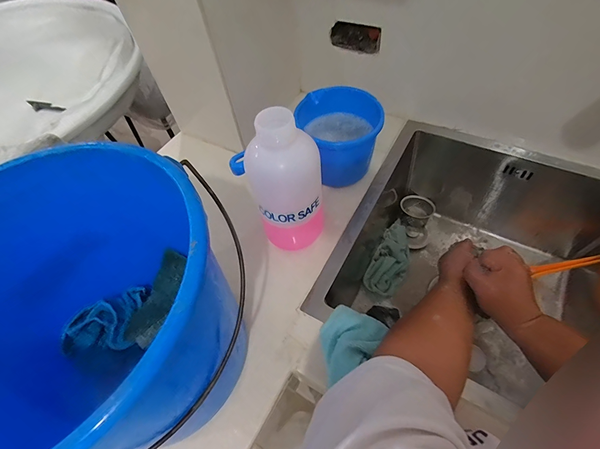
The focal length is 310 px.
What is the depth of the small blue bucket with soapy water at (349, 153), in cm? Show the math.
Edge pixels: (339, 86), (339, 187)
Actual span ~ 17.3 cm
Apparent span = 187 - 86 = 101 px
Depth = focal length * actual span / apparent span = 310 * 17.3 / 101 = 53.1 cm
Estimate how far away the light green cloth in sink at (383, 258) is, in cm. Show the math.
Edge pixels: (400, 219), (368, 291)
Actual span ~ 17.0 cm
Apparent span = sqrt((400 - 368)**2 + (291 - 219)**2) = 79 px
Depth = focal length * actual span / apparent span = 310 * 17.0 / 79 = 66.7 cm
